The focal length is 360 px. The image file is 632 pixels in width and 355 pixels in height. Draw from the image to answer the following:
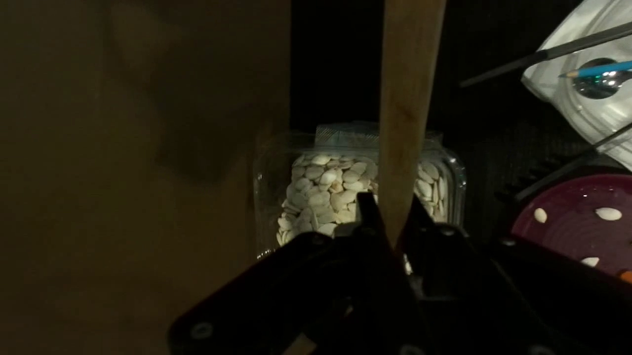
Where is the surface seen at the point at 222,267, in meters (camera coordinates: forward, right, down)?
(0.467, -0.124, 0.115)

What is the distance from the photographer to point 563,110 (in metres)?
0.37

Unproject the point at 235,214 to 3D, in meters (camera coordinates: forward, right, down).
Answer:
(0.469, -0.107, 0.047)

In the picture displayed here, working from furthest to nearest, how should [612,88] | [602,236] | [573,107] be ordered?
[602,236] → [573,107] → [612,88]

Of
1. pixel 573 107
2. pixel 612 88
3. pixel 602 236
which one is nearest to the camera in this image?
pixel 612 88

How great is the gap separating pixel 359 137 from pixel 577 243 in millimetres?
275

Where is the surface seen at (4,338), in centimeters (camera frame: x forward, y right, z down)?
(26.7, -23.1, 11.8)

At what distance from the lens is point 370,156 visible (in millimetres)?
342

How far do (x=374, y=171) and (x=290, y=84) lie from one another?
0.25 meters

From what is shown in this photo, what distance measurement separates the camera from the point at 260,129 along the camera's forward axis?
1.604ft

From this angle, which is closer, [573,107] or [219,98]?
[573,107]

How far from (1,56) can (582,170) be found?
51.6 centimetres

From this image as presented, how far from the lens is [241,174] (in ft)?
1.54

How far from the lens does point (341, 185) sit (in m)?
0.34

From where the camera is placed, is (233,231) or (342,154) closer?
(342,154)

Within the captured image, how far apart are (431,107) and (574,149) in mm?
158

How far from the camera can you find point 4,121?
0.805ft

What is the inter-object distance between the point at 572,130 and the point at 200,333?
43.4 centimetres

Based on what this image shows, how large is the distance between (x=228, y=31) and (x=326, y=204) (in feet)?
0.76

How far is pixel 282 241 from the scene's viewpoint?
354 millimetres

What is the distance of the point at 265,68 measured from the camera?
0.48 meters

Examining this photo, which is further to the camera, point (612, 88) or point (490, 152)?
point (490, 152)

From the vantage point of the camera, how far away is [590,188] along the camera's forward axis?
1.262 ft
